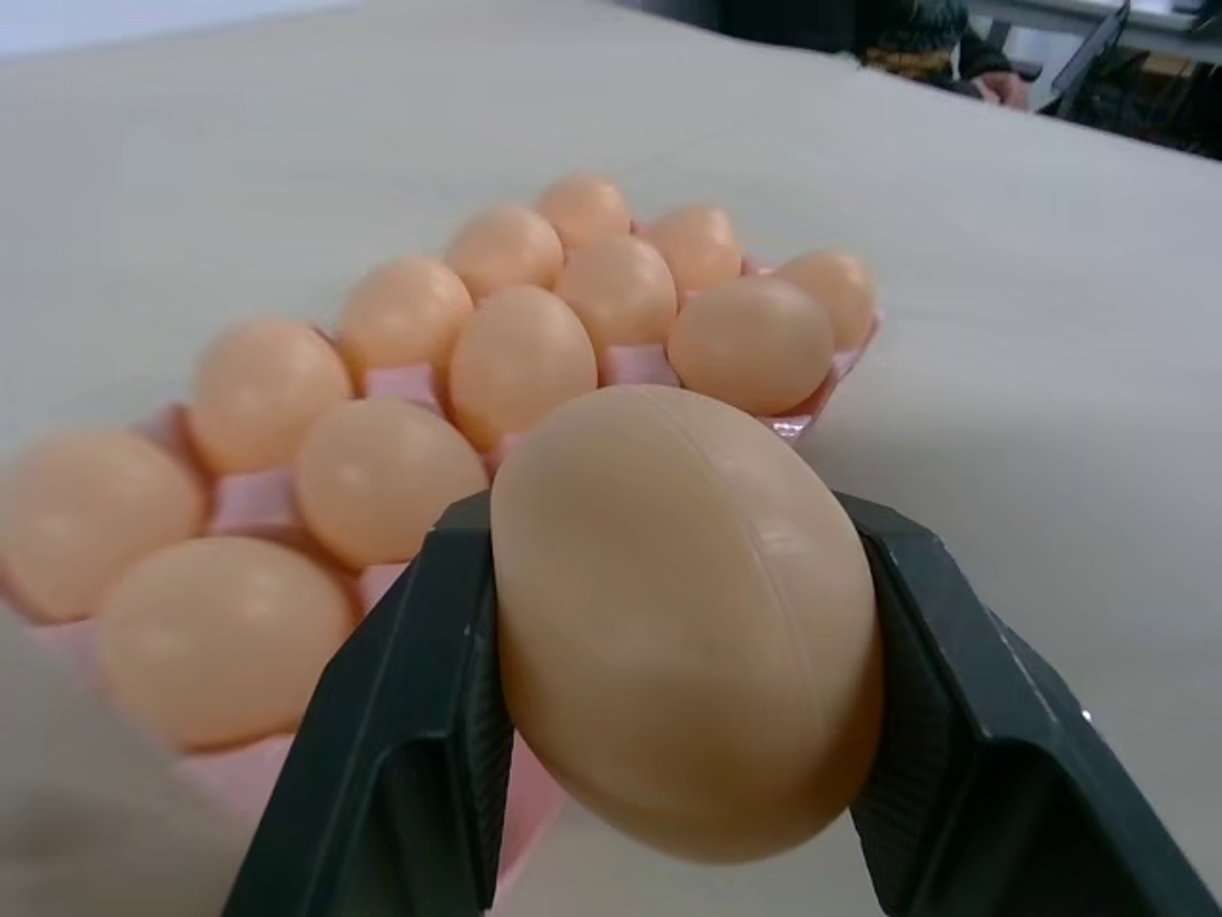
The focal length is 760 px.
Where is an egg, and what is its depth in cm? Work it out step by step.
Position in the image: (749, 344)
Opposite edges: (682, 313), (828, 370)
Size in the image = √((828 − 682)² + (370 − 313)²) = 157 px
Actual size ≈ 4.3 cm
Depth = focal length × actual size ÷ size in the image = 760 × 4.3 ÷ 157 = 20.8 cm
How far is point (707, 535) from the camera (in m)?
0.068
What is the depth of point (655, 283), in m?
0.226
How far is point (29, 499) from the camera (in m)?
0.160
